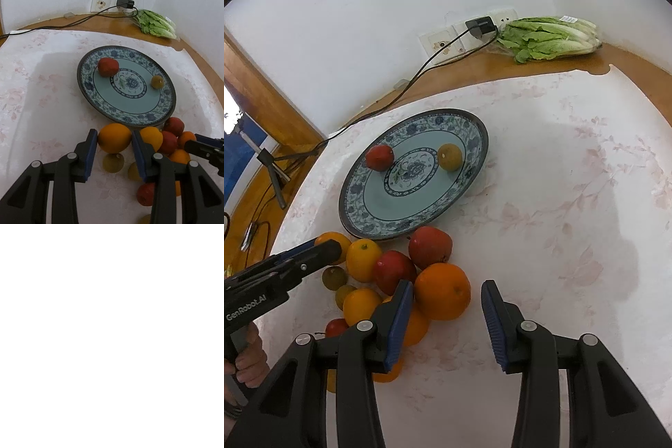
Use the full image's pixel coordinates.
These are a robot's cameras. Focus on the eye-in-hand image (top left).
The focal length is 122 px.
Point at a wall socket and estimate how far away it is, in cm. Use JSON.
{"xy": [101, 2], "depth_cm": 36.8}
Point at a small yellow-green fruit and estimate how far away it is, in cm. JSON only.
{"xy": [157, 82], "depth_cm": 20.2}
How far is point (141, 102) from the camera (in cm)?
19.1
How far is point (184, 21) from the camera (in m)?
0.463
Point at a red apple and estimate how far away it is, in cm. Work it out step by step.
Position in the image: (108, 66)
Opposite edges: (97, 67), (119, 67)
Size in pixels = 119 − 97 = 22 px
Physical size ≈ 3.4 cm
Distance from the camera = focal length × physical size ÷ size in pixels = 122 × 3.4 ÷ 22 = 18.9 cm
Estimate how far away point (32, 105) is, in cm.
14.3
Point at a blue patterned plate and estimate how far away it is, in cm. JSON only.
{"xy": [166, 108], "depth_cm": 18.7}
